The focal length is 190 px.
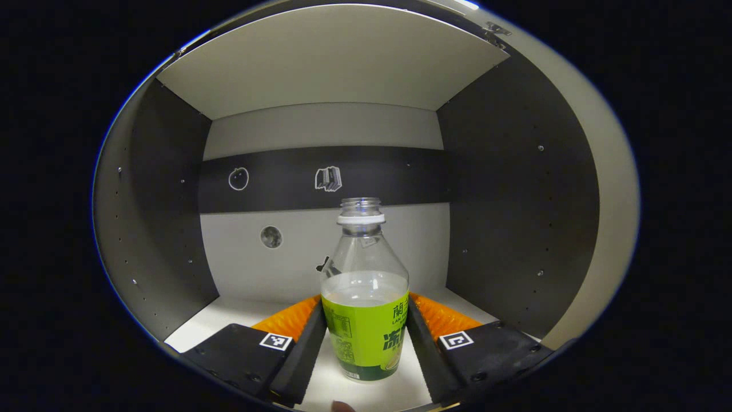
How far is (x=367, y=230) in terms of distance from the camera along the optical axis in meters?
0.12

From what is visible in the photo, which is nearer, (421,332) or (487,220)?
(421,332)

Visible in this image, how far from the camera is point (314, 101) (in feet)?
0.97

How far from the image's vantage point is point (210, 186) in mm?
260

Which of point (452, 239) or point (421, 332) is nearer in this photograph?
point (421, 332)

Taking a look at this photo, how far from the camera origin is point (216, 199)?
0.866ft

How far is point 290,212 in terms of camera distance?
296 mm

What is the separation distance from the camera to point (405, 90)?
0.27m

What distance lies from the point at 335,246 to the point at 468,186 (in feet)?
0.86

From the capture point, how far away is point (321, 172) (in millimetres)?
302

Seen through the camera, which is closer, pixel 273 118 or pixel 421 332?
pixel 421 332

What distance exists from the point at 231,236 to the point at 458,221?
1.415ft

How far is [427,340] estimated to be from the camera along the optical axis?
71 mm

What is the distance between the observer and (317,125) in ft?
0.98

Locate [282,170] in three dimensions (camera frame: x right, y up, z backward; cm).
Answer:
(-14.3, 7.6, -29.0)

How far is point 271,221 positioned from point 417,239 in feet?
0.88

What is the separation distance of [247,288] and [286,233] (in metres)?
0.17

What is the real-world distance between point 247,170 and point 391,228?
29.0cm

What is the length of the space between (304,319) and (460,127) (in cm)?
37.7

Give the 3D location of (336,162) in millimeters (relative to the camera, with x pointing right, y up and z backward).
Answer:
(-50, 90, -307)

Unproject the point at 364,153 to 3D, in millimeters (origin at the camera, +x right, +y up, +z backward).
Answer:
(-1, 112, -315)
